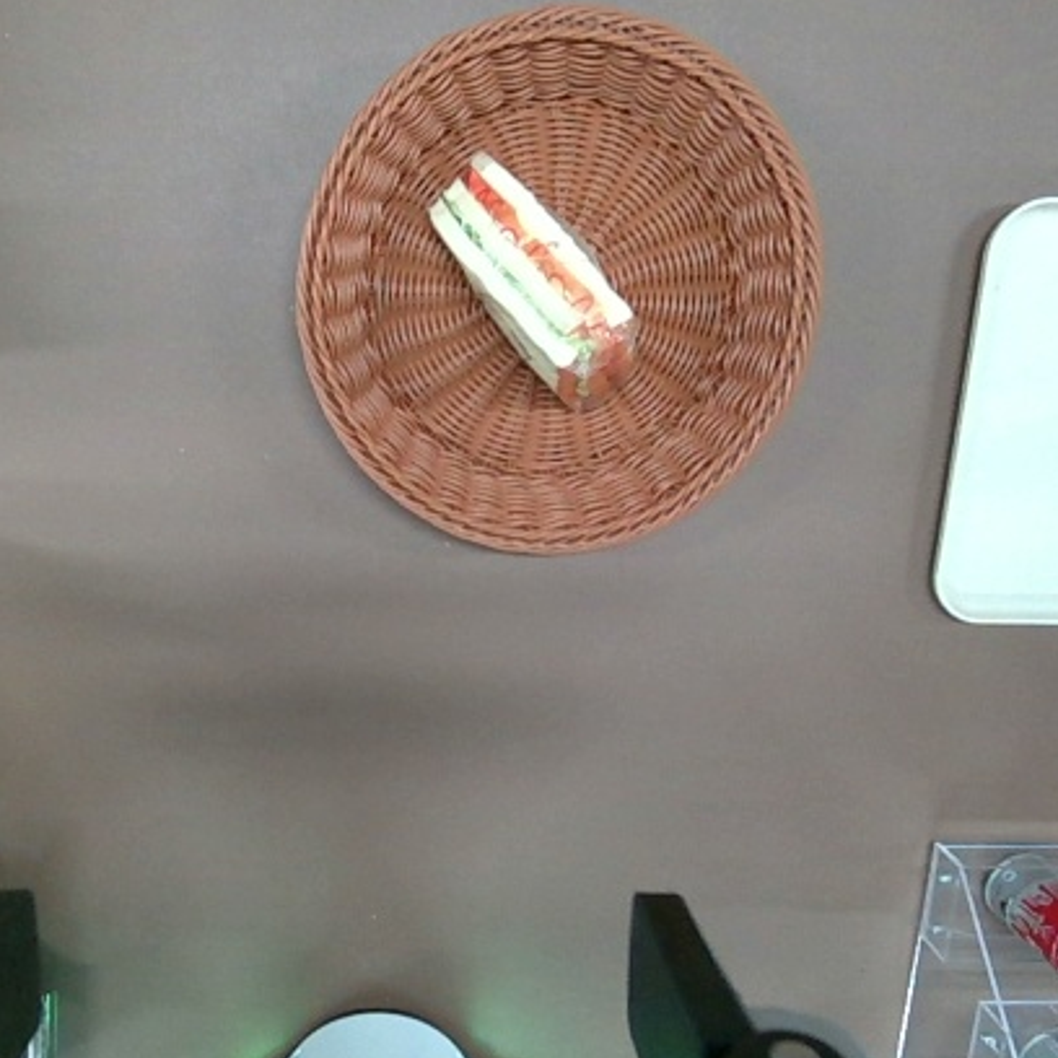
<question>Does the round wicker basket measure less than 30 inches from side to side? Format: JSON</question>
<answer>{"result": true}</answer>
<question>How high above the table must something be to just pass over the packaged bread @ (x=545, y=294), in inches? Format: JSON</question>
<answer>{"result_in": 5.2}</answer>
